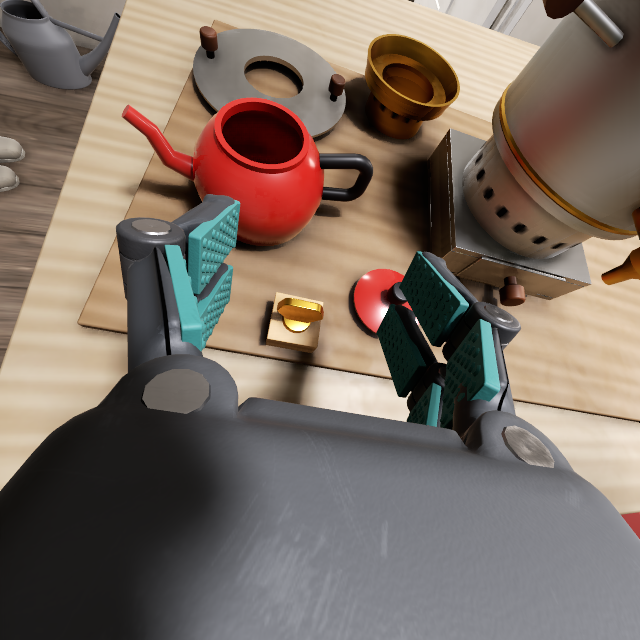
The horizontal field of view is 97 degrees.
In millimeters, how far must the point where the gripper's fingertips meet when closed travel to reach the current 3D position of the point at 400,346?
46

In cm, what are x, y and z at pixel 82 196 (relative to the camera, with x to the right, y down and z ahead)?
(-19.8, -10.3, 23.4)

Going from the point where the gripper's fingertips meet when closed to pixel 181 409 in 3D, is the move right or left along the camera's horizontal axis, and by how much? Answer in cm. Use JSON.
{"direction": "left", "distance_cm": 1.7}

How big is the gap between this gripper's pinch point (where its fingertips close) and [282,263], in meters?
0.129

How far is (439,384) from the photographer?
10.4 cm

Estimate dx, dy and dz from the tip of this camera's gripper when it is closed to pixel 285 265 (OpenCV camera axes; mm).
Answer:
(-30, -34, 120)

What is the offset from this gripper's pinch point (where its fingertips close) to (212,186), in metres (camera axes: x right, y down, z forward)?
(-0.074, -0.078, 0.066)

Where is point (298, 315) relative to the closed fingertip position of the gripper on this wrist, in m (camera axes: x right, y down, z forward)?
(-0.014, 0.011, 0.068)

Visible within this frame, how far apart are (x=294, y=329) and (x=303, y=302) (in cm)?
3.0

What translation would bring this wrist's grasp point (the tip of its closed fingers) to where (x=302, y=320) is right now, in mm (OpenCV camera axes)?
(-12, 15, 77)

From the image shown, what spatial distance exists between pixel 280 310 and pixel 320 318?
2.8 centimetres

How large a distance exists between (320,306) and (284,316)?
30 mm

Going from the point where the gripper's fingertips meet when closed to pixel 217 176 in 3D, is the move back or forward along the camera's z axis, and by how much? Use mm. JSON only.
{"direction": "forward", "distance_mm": 62}

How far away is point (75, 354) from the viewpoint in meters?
0.198

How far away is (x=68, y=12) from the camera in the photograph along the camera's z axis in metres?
1.110

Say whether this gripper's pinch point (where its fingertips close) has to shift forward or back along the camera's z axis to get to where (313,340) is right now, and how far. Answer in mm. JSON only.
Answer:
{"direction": "forward", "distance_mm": 83}

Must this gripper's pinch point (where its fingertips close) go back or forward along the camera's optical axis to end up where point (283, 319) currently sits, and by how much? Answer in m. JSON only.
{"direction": "forward", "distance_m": 0.079}

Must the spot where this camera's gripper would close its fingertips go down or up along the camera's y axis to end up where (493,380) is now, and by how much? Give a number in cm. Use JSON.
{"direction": "down", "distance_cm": 2.8}

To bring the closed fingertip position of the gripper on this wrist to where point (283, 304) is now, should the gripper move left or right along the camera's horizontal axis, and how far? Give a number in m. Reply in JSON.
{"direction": "left", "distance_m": 0.023}

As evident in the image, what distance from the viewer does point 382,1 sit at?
1.458 ft
